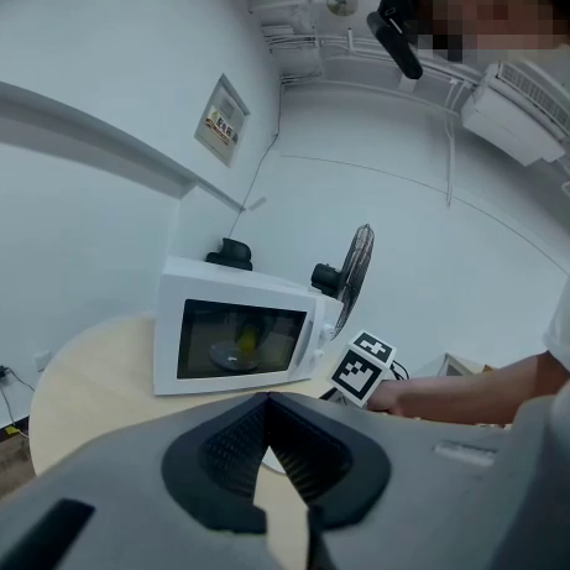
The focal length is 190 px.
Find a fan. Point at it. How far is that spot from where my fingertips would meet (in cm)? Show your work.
Where the fingertips would meet: at (276, 389), depth: about 11.0 cm
Fan: at (341, 286), depth: about 110.5 cm
Forward = object depth - fingertip depth = 110.5 - 11.0 = 99.5 cm
Right of the fingertips: about 47.9 cm
Down from the fingertips: about -16.2 cm
Straight-line distance = sqrt(forward^2 + right^2 + down^2) = sqrt(99.5^2 + 47.9^2 + (-16.2)^2) = 111.6 cm
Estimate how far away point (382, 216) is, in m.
1.362
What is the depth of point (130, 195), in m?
0.819
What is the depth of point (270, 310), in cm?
38.1
